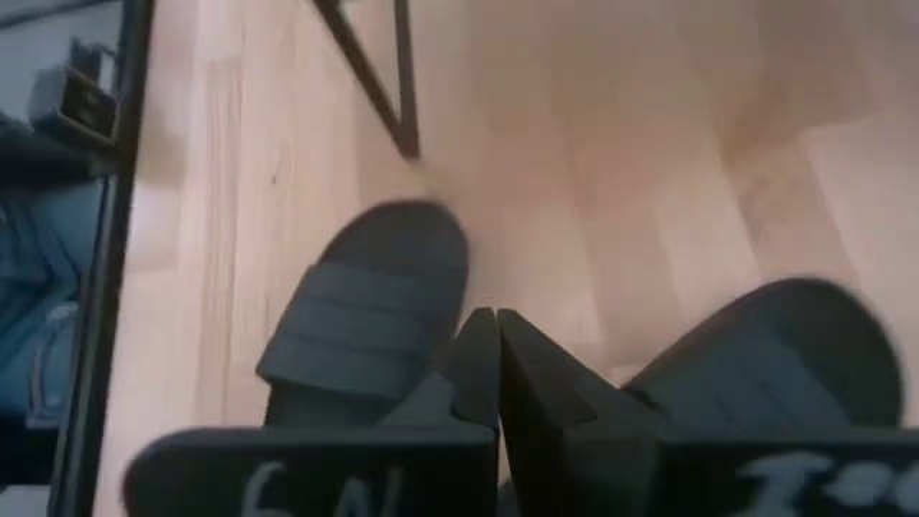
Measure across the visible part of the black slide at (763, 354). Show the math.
Physical size ~ 10.1 cm
Endpoints: (657, 356), (893, 352)
Size in pixels = sqrt((893 - 657)**2 + (356 - 352)**2) = 236 px
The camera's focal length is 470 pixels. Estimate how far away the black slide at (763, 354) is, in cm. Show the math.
Depth = focal length * physical size / size in pixels = 470 * 10.1 / 236 = 20.1 cm
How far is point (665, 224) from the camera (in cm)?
27.5
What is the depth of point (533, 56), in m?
0.328
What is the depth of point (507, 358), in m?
0.087
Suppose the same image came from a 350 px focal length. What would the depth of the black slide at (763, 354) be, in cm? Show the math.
Depth = focal length * physical size / size in pixels = 350 * 10.1 / 236 = 15.0 cm
